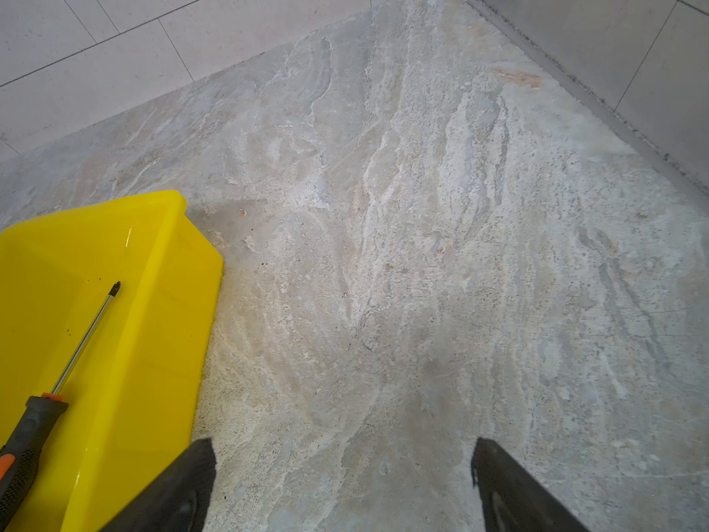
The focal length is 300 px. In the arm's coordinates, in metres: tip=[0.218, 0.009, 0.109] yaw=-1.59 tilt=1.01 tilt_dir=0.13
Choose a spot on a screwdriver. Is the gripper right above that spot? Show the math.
Screwdriver: at (1, 483)
Going straight down, the gripper lands at: (380, 458)
Offset right in the image ≈ -0.263 m
Offset up in the image ≈ -0.011 m
Image right, in the arm's axes = (cos(yaw), sin(yaw)) = (cos(-1.59), sin(-1.59)) = (-0.019, -1.000)
Image up, in the arm's axes = (-sin(yaw), cos(yaw)) = (1.000, -0.019)
Move = offset right · image right + offset up · image up = -0.263 · (-0.019, -1.000) + (-0.011) · (1.000, -0.019) = (-0.006, 0.263) m
New position = tip + move = (0.218, 0.009) + (-0.006, 0.263) = (0.212, 0.272) m
Distance to move = √((-0.006)² + 0.263²) = 0.263 m
Lined up (within 0.02 m)? 0.263 ≥ 0.02, so no
